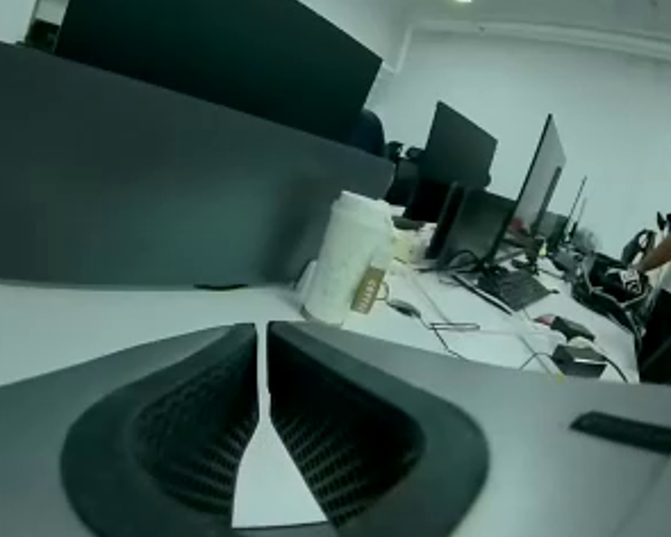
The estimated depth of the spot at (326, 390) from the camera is 9.4 centimeters.
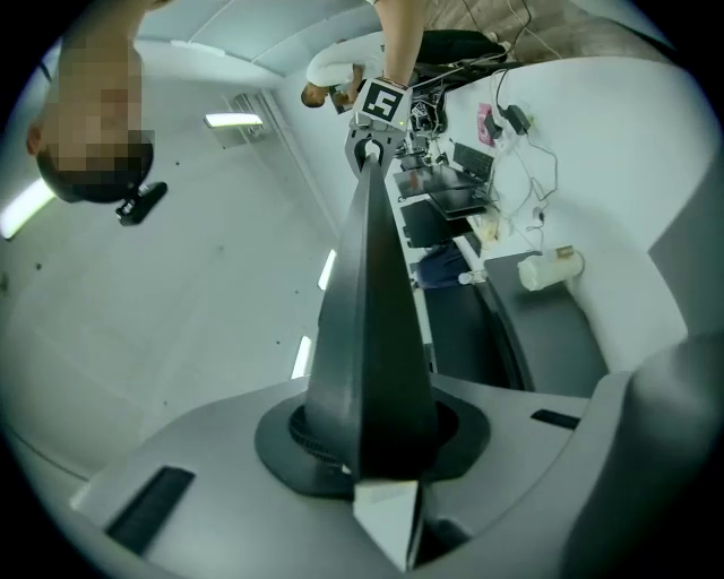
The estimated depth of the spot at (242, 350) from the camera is 202.8 centimeters.
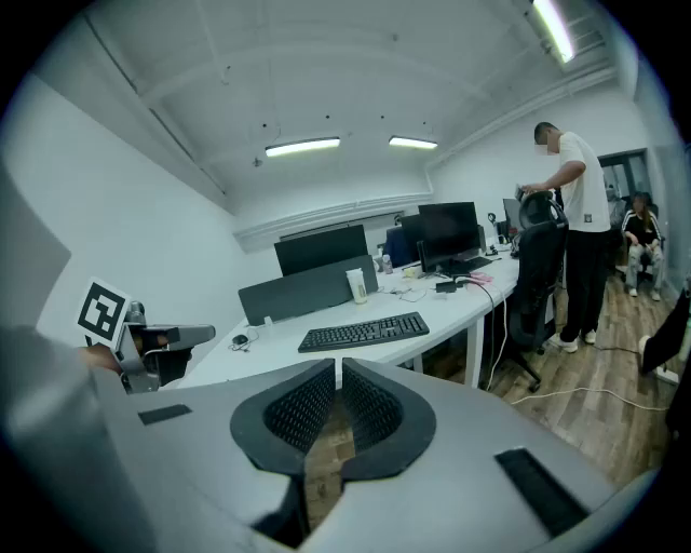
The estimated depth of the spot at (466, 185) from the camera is 308.2 centimeters.
